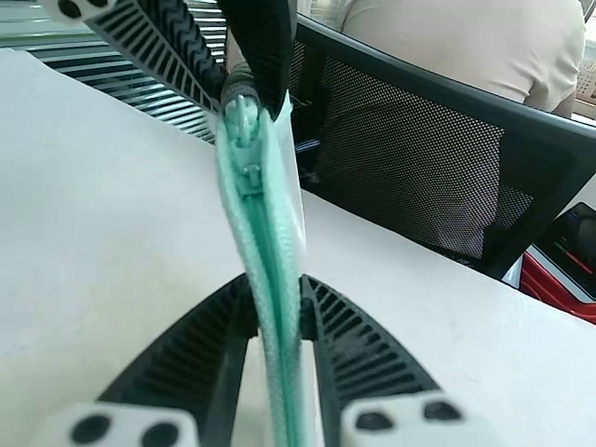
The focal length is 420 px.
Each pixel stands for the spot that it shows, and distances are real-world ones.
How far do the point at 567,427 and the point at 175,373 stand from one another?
14.44 inches

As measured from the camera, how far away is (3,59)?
23.06 inches

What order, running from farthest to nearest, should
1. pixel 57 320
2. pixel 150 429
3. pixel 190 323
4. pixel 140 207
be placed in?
pixel 140 207, pixel 57 320, pixel 190 323, pixel 150 429

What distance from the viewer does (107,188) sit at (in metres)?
0.418

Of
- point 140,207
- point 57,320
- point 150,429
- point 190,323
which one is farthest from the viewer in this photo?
point 140,207

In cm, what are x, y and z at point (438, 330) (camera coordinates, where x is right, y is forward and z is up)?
(12.0, 38.6, -9.7)

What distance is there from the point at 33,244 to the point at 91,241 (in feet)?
0.137

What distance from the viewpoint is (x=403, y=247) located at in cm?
47.9

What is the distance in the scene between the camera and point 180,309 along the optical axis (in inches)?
12.77

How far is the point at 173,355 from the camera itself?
9.6 cm

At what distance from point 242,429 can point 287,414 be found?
15.5 cm

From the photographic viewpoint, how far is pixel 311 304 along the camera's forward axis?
12.5 cm

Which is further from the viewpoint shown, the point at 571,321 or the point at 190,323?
the point at 571,321

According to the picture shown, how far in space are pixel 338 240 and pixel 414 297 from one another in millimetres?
99

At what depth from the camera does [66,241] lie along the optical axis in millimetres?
347

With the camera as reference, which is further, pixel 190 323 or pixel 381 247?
pixel 381 247

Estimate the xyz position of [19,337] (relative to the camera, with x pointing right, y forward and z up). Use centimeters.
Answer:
(-18.6, 27.1, -7.3)

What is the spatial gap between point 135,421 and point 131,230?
0.332 m

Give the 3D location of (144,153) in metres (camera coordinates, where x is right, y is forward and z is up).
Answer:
(-0.188, 0.488, 0.082)

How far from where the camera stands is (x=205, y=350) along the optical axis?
0.099m

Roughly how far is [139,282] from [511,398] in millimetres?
316

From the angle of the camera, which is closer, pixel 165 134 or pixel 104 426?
pixel 104 426

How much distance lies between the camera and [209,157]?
51.8 cm
